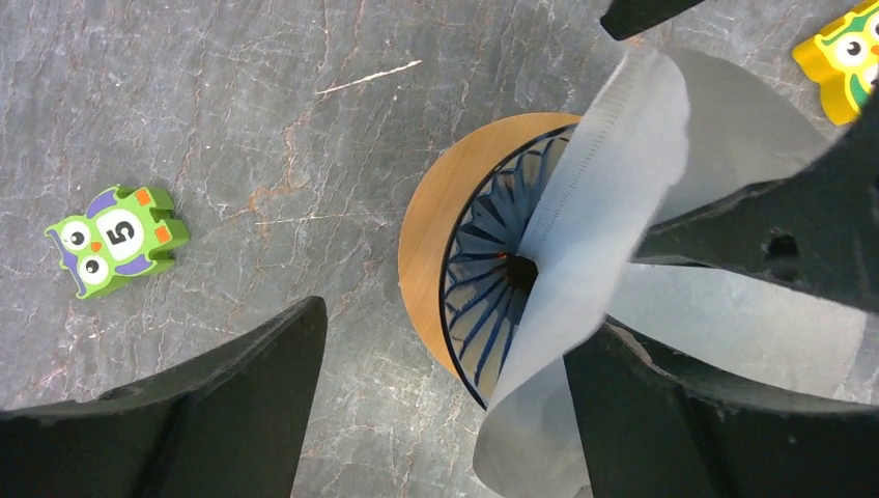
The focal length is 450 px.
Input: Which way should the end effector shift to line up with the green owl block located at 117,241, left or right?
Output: left
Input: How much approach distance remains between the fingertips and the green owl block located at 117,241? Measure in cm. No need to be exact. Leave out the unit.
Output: 9
